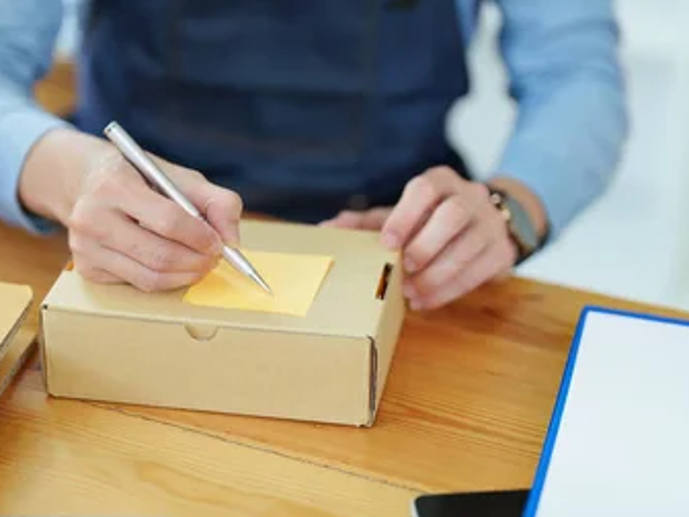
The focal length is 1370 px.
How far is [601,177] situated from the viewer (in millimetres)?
1274

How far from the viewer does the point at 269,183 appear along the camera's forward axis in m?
1.35

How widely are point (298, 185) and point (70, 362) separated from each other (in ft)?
1.73

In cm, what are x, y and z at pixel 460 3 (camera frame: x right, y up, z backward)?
(11, 25, -134)

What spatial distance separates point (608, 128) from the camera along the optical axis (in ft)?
4.20

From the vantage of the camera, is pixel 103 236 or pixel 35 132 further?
pixel 35 132

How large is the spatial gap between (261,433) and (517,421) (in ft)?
0.54

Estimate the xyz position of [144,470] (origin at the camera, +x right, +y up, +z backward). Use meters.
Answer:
(-0.12, -0.13, -0.81)

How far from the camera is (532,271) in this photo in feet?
7.47

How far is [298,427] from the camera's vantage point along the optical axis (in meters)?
0.85

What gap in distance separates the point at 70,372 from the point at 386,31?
1.87 feet

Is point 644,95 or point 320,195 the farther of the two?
point 644,95

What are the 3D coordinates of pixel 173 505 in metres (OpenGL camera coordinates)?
(-0.10, -0.14, -0.78)

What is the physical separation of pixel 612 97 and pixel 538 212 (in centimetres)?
18

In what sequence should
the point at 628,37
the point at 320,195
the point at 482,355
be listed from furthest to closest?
the point at 628,37 → the point at 320,195 → the point at 482,355

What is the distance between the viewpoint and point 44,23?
4.12 feet

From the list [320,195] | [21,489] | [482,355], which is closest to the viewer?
[21,489]

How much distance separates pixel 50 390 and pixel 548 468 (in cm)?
32

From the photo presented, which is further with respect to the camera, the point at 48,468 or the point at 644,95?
the point at 644,95

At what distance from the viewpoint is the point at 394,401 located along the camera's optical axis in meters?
0.89

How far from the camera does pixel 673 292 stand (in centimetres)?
223

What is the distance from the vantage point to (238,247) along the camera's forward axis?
3.02 ft

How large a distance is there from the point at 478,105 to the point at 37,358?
4.93ft
